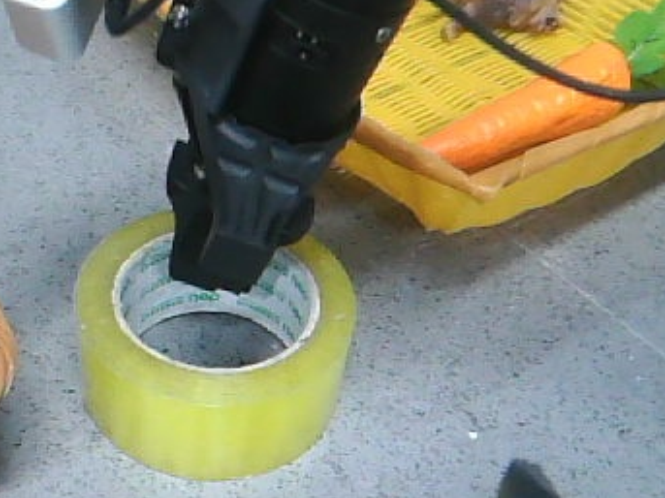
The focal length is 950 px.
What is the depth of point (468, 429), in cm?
39.7
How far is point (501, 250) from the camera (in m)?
0.474
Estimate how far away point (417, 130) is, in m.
0.520
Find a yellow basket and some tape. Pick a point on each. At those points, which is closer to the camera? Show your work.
Yellow basket: at (427, 80), depth ~ 55.6 cm
Tape: at (204, 423), depth ~ 34.4 cm
Compare the depths: 34.4 < 55.6
Answer: tape
